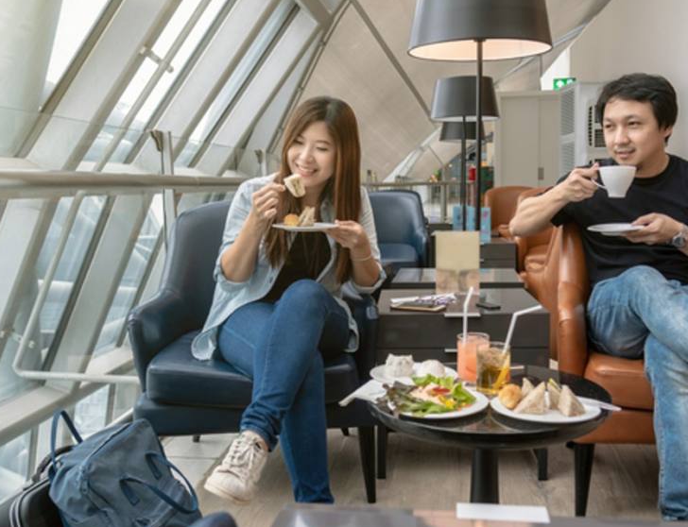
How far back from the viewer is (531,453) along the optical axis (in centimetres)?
278

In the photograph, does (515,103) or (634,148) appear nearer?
(634,148)

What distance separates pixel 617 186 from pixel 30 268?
184cm

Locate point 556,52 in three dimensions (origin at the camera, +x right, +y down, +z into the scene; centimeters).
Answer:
(469, -467, 1757)

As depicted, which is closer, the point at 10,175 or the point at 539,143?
the point at 10,175

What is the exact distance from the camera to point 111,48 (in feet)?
13.0

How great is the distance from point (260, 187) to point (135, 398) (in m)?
1.25

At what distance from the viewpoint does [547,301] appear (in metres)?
2.81

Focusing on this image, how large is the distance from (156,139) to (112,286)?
66 cm

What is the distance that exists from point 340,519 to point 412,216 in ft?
12.4

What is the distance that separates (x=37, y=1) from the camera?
341 cm

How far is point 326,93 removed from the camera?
9.00m

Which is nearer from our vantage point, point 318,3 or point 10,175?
point 10,175

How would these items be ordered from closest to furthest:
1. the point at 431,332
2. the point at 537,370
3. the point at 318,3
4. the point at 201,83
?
the point at 537,370, the point at 431,332, the point at 201,83, the point at 318,3

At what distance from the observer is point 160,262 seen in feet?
11.4

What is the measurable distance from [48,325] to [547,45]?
2060mm

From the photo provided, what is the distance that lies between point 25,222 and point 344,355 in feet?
3.36

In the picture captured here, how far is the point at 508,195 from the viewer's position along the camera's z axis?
245 inches

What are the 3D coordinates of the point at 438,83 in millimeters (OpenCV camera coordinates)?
(624, -1183, 5225)

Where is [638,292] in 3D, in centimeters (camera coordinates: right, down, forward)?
(84, 8, 227)

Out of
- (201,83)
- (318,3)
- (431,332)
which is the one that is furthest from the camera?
(318,3)

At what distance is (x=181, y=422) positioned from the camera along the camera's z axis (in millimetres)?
2291

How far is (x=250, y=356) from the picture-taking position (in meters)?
2.22
